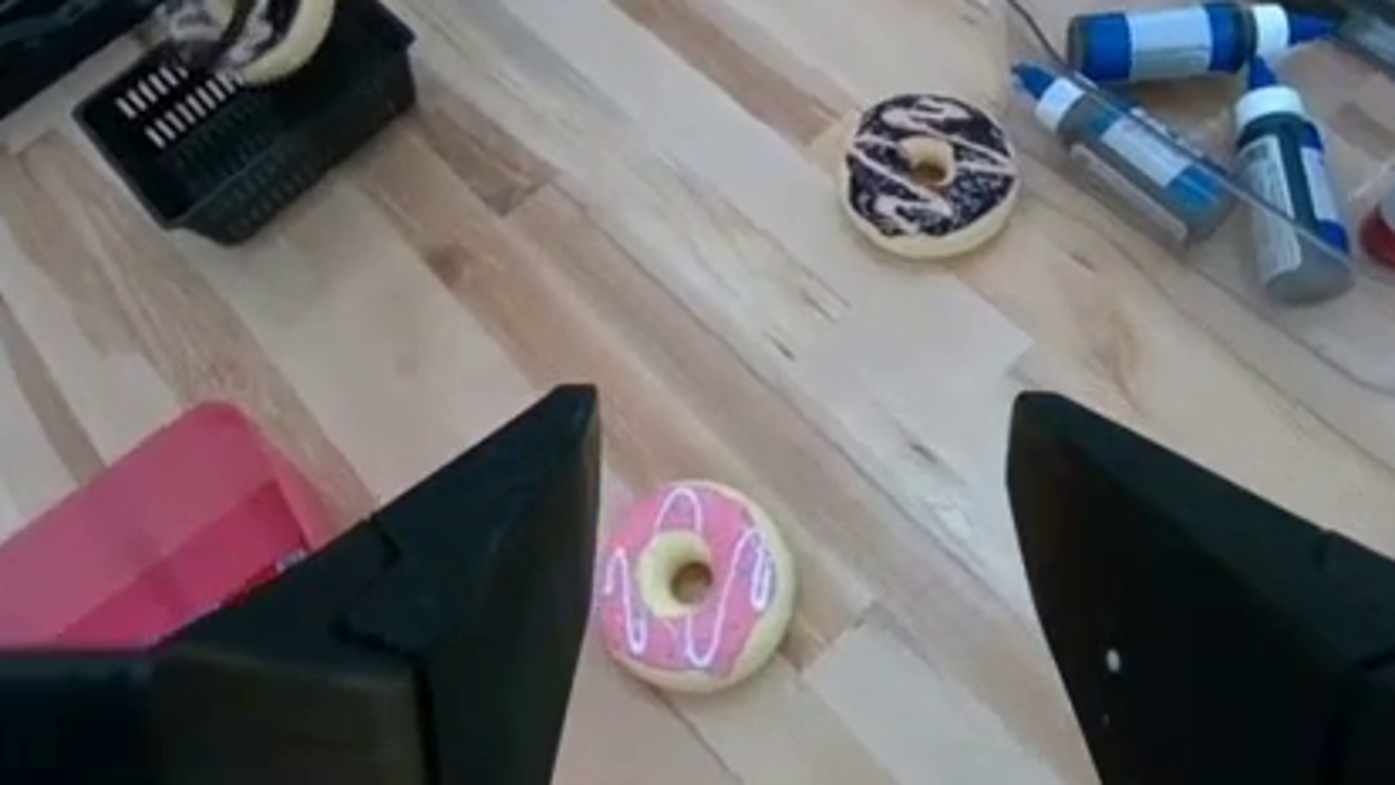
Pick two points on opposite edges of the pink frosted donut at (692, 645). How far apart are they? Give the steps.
Real span ≈ 8.0 cm
Opposite edges: (695, 483), (695, 692)
Span in the image = 692 - 483 = 209 px
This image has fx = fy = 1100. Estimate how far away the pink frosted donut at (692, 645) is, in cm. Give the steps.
Distance from the camera = focal length · real span / span in the image = 1100 · 8.0 / 209 = 42.1 cm
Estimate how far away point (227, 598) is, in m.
0.485
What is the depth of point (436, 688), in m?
0.061
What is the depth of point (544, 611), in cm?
8.3
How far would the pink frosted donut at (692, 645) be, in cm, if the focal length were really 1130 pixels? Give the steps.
Distance from the camera = focal length · real span / span in the image = 1130 · 8.0 / 209 = 43.3 cm
